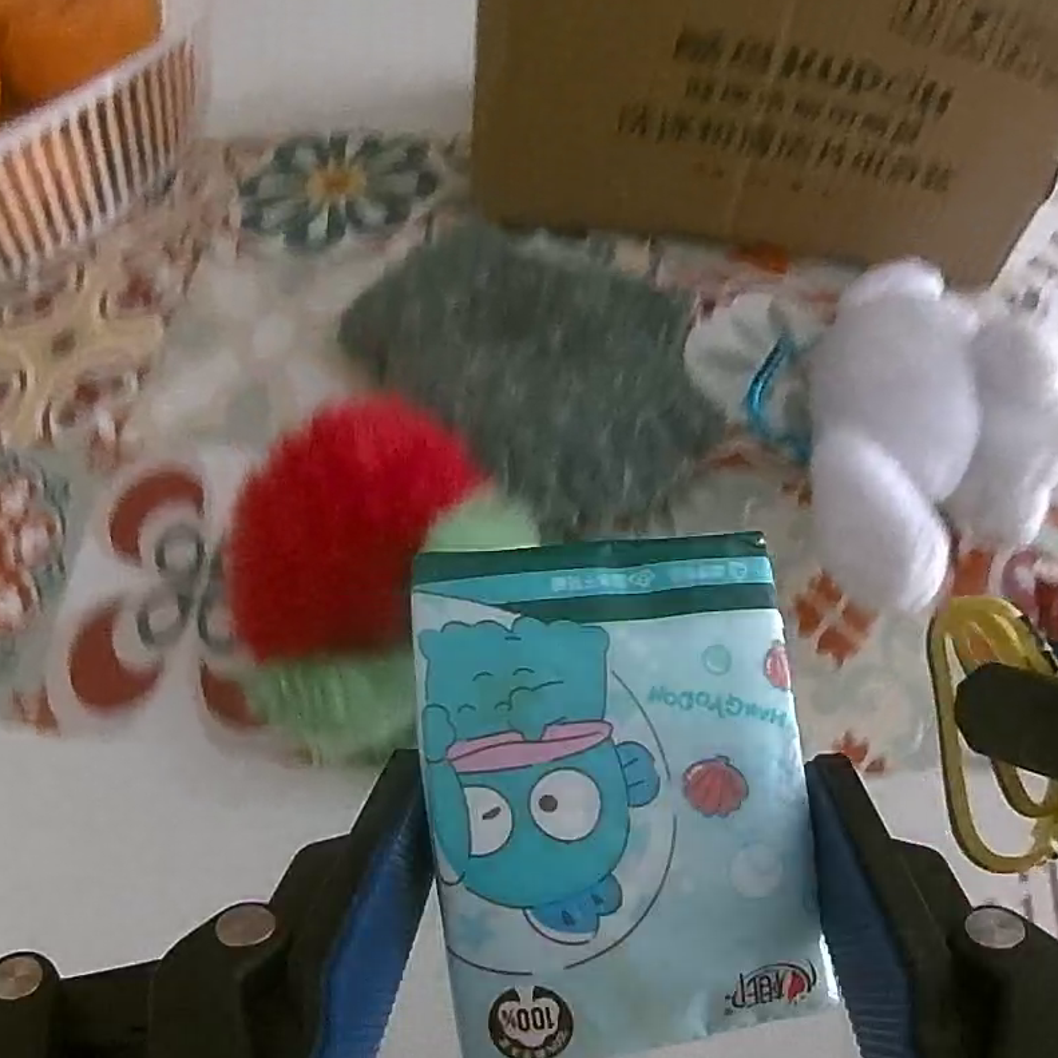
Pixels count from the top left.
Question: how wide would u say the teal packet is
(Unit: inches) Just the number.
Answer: 2.0

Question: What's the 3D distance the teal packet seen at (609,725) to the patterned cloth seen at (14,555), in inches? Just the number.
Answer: 8.8

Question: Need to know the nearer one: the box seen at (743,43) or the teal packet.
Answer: teal packet

